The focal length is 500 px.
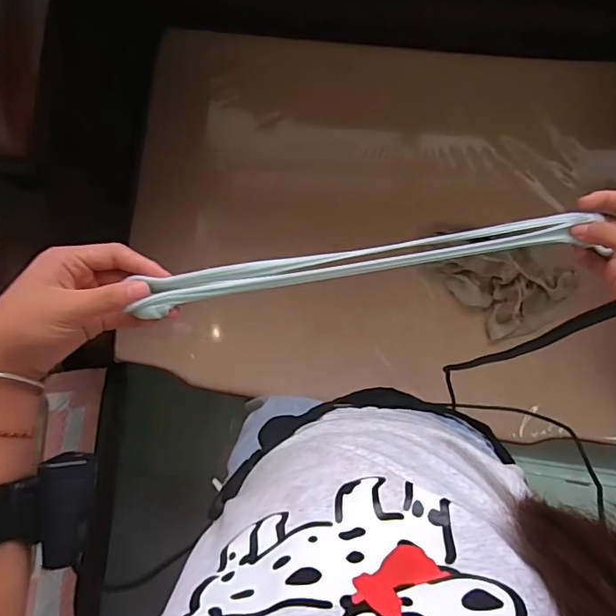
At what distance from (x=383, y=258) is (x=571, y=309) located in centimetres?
49.0

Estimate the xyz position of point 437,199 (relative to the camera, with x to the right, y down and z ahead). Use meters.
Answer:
(0.224, -0.188, 0.851)

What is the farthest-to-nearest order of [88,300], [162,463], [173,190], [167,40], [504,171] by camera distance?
1. [162,463]
2. [173,190]
3. [167,40]
4. [504,171]
5. [88,300]

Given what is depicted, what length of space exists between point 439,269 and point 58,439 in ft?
2.431

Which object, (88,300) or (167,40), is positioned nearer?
(88,300)

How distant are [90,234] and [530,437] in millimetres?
775

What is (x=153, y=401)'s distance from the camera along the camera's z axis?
1.199 metres

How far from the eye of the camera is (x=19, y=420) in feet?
1.131

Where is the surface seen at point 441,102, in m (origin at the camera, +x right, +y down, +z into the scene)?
(0.221, -0.339, 0.814)

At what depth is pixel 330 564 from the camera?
0.793 feet

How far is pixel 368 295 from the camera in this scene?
81.7 centimetres

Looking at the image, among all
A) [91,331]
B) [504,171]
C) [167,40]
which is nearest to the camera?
[91,331]

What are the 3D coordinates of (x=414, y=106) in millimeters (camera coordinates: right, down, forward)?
(180, -336, 830)

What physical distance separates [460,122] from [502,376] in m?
0.425

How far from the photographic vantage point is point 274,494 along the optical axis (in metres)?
0.324

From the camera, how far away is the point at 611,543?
211mm

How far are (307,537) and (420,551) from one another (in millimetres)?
59

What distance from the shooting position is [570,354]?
0.769 m

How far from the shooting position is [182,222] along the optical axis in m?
1.022

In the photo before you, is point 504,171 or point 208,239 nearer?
point 504,171

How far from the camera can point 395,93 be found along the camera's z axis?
2.732ft

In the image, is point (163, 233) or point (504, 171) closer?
point (504, 171)

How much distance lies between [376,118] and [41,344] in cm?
69.5
